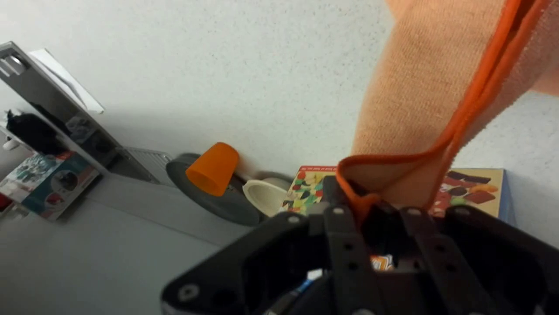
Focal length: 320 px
Measured from the camera, the orange cup is 0.549 metres away.
The length of the orange cup is about 0.098 metres.
From the image, the width of the orange cup is estimated at 0.066 metres.
